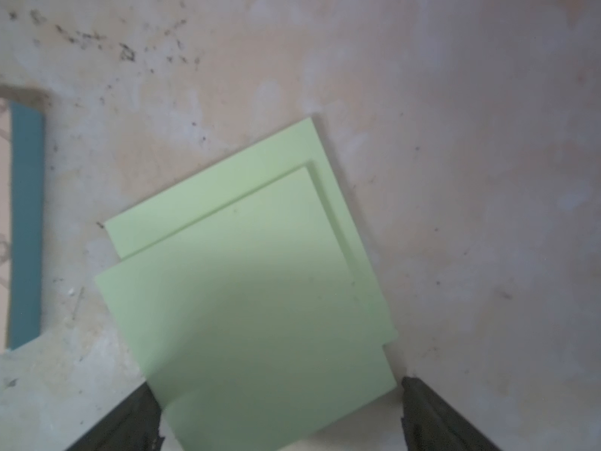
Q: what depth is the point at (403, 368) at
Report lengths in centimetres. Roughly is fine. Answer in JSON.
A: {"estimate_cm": 10}
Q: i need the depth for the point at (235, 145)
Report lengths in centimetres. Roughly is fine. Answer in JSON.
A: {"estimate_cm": 9}
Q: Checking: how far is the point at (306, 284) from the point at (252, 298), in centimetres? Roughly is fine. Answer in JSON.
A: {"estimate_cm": 2}
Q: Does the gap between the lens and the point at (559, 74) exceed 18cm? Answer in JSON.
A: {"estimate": false}
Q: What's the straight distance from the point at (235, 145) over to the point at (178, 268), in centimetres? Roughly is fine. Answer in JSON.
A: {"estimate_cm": 4}
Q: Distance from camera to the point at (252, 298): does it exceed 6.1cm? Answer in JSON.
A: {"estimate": true}
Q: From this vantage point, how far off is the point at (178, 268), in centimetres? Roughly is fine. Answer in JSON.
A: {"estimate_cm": 8}
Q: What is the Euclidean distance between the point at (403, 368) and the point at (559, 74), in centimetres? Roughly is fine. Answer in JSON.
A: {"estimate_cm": 11}
